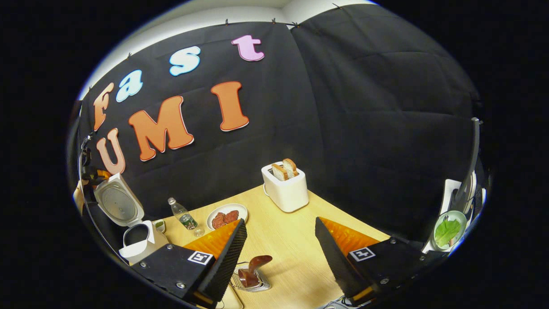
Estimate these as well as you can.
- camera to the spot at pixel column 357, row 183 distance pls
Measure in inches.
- 30.2 in
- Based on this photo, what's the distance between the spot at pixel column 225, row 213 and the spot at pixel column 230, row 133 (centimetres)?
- 47.0 cm
